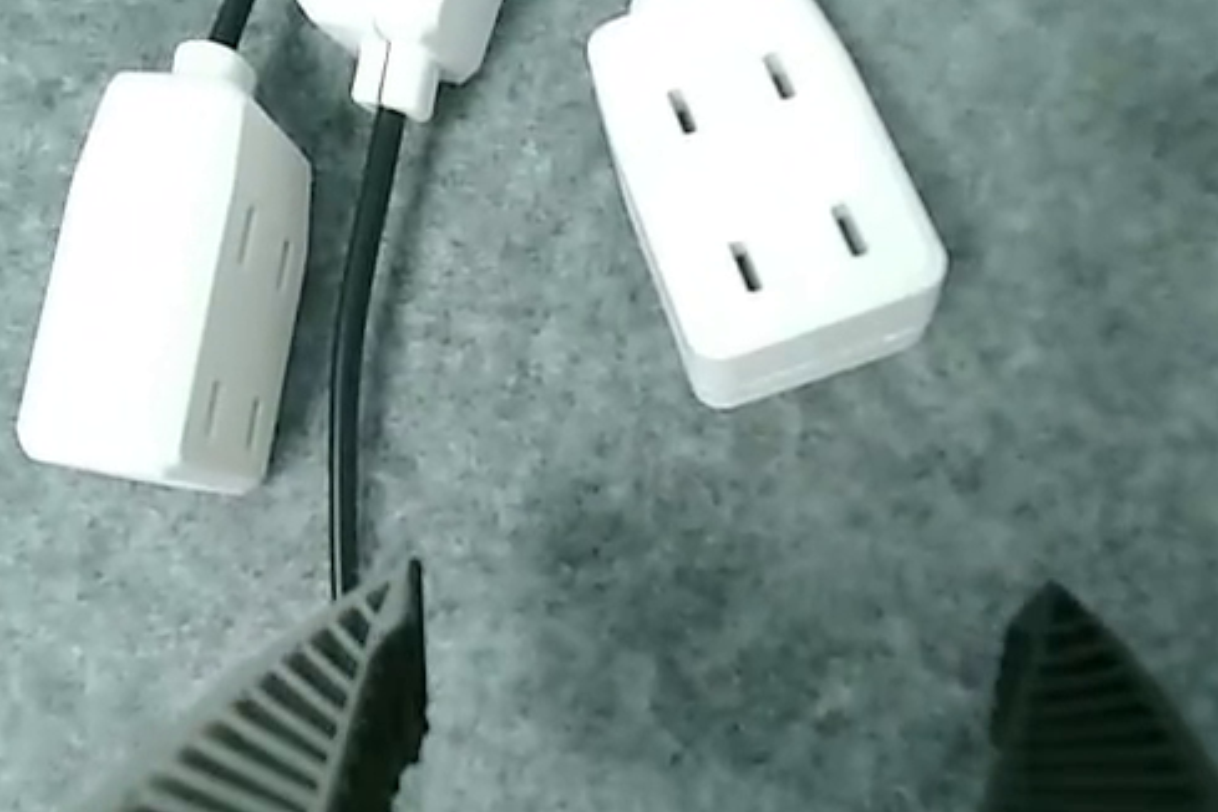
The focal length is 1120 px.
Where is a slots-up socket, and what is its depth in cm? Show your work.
Pixel: (760, 178)
Opposite edges: (630, 218), (883, 127)
Apparent span = √((883 − 630)² + (218 − 127)²) = 269 px
True span ≈ 3.0 cm
Depth = focal length × true span / apparent span = 1120 × 3.0 / 269 = 12.5 cm
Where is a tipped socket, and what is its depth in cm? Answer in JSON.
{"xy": [160, 280], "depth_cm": 13.2}
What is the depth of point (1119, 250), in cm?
14.5
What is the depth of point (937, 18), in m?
0.15
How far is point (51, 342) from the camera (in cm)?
13.2
